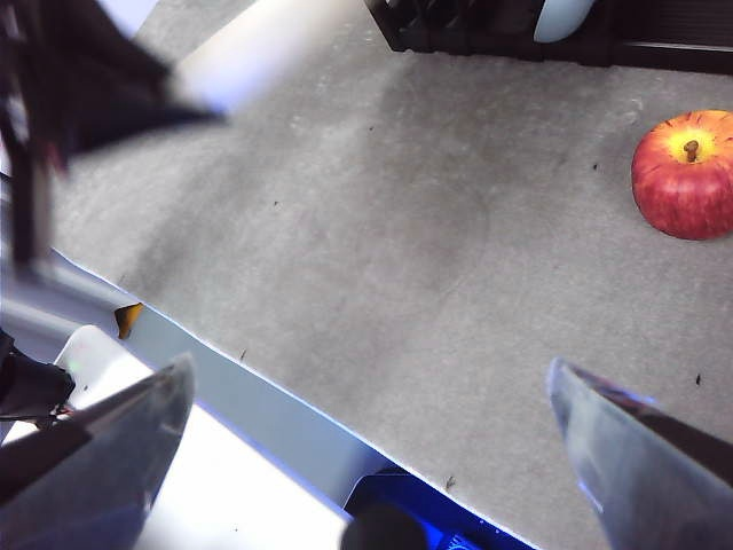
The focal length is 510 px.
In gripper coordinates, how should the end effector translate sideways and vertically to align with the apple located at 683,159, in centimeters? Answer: right 17.6 and up 2.6
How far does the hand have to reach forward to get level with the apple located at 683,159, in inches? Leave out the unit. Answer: 7.2
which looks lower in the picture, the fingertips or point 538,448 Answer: point 538,448
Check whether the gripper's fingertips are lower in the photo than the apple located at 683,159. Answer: yes
